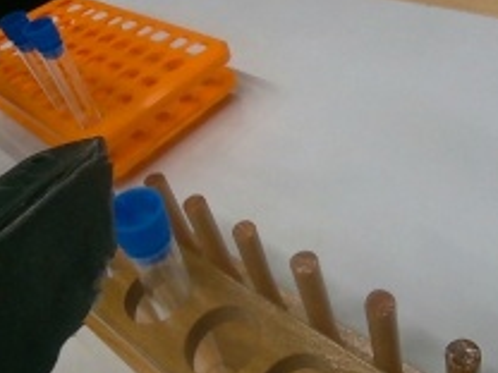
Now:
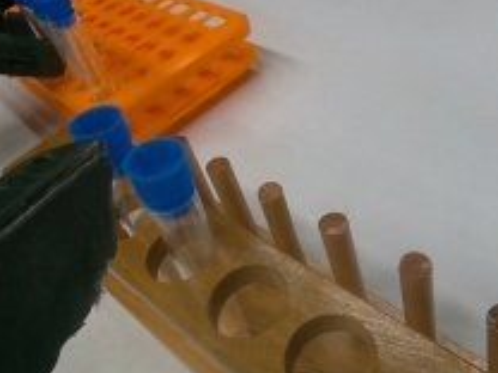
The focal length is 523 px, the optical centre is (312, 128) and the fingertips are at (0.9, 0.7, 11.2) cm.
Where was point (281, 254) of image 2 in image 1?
[254, 294]
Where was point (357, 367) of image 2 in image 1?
out of view
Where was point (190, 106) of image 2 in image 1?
[172, 131]
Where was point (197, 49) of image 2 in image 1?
[179, 75]
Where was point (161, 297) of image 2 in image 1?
[139, 338]
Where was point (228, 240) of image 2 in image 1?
[204, 280]
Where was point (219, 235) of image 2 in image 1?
[195, 275]
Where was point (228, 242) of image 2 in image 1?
[204, 283]
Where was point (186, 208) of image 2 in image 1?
[162, 254]
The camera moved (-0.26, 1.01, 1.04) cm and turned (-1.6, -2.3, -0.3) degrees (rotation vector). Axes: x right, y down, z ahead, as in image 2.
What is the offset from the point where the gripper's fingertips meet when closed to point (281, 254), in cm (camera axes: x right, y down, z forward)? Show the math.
Match in image 1: (254, 294)
Lens distortion: small
Corrected for the turn = (254, 294) rotated by (1.6, 2.3, 0.3) degrees = (275, 277)
Shift in y = 277 − 254 = 23 px
Pixels from centre = 277 − 128 = 149 px
Depth = (focal length × move down − pixels from centre × move ahead) ÷ shift = (523 × 1.01 − 149 × 1.04) ÷ 23 = (528.23 − 154.96) ÷ 23 = 373.27 ÷ 23 = 16.2 cm
Right of the camera = (x − centre x) × depth ÷ focal length = (281 − 312) × 16.2 ÷ 523 = -1.0 cm
Down from the camera = (y − centre y) × depth ÷ focal length = (254 − 128) × 16.2 ÷ 523 = 3.9 cm
From the fingertips = (right, down, depth) − fingertips = (-1.0, 3.9, 16.2) − (0.9, 0.7, 11.2) = (-1.9, 3.2, 5.0) cm
Between the fingers? no
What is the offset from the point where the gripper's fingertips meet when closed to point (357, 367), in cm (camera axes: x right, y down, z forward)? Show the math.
Match in image 1: out of view, so can't triangulate
Estimated depth ≈ 17.3 cm
Right of the camera = (x − centre x) × depth ÷ focal length = (357 − 312) × 17.3 ÷ 523 = 1.5 cm
Down from the camera = (y − centre y) × depth ÷ focal length = (367 − 128) × 17.3 ÷ 523 = 7.9 cm
From the fingertips = (right, down, depth) − fingertips = (1.5, 7.9, 17.3) − (0.9, 0.7, 11.2) = (0.6, 7.2, 6.1) cm
Between the fingers? no
